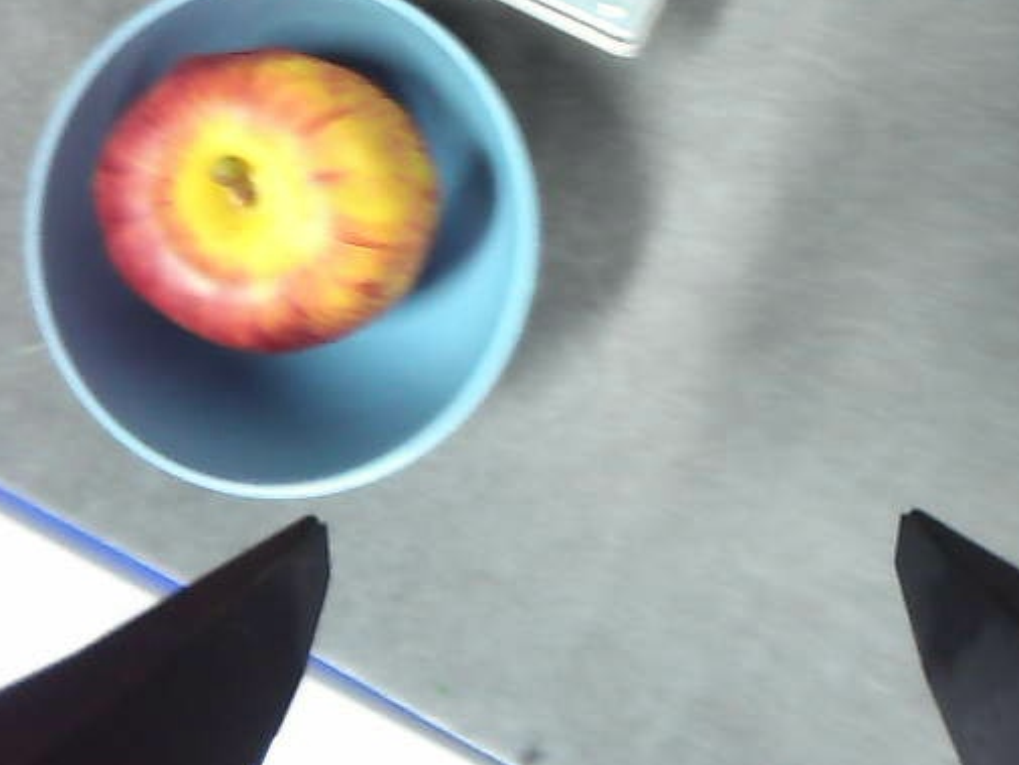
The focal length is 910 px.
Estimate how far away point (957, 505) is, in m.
0.24
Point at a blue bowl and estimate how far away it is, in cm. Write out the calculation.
Location: (325, 418)
Edge pixels: (25, 233), (537, 233)
Apparent size = 537 − 25 = 512 px
Physical size ≈ 12.0 cm
Depth = focal length × physical size / apparent size = 910 × 12.0 / 512 = 21.3 cm
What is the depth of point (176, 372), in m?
0.23
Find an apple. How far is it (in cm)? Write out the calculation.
Location: (267, 186)
Edge pixels: (218, 341), (313, 57)
Apparent size = √((313 − 218)² + (341 − 57)²) = 299 px
Physical size ≈ 6.8 cm
Depth = focal length × physical size / apparent size = 910 × 6.8 / 299 = 20.7 cm
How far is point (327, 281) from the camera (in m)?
0.20
